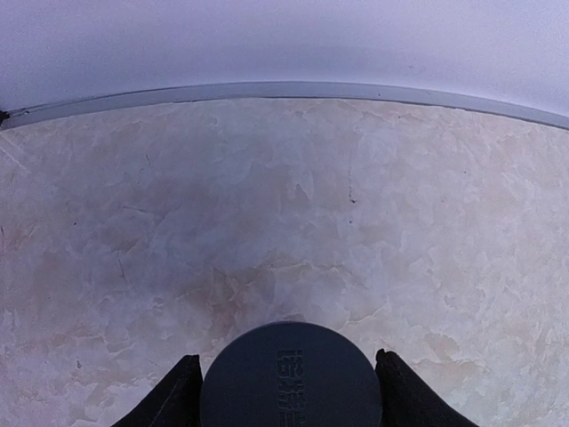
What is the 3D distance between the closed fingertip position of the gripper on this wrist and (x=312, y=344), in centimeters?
2.2

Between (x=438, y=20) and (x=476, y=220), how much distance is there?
0.167m

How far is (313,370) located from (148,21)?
266 millimetres

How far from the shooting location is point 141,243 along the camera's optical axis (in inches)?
7.89

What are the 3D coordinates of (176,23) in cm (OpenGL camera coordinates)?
(-8.9, 15.5, -21.4)

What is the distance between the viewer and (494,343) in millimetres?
177

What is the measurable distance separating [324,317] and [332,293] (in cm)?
1.6

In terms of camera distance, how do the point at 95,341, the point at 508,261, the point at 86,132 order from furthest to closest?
1. the point at 86,132
2. the point at 508,261
3. the point at 95,341

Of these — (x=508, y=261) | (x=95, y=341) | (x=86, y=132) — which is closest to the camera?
(x=95, y=341)

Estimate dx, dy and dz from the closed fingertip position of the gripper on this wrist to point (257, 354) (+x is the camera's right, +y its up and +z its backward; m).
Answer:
(-0.009, 0.013, 0.016)

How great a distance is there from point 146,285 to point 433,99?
0.291 meters

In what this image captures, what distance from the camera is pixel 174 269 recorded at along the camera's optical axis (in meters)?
0.195

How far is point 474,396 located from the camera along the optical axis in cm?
16.4

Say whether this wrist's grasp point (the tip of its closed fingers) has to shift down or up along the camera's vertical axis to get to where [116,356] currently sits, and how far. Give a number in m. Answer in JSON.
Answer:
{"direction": "down", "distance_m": 0.043}

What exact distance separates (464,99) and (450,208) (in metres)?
0.139

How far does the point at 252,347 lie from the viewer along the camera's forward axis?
0.079 metres

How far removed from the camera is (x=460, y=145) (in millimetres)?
238

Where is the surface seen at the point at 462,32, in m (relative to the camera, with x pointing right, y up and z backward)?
(0.155, 0.159, -0.213)

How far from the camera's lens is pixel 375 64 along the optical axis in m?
0.259

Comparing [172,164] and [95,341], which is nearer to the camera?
[95,341]

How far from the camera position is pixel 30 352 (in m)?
0.165

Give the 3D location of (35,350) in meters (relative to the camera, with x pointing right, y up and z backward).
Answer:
(-0.187, -0.101, -0.166)

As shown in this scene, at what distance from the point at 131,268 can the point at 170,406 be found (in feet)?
0.490

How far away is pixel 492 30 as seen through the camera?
0.204 m

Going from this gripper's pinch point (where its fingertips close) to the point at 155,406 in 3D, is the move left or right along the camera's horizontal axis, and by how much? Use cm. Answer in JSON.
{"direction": "left", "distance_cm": 3.3}

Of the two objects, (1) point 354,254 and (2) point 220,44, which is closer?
(1) point 354,254

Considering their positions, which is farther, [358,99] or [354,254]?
[358,99]
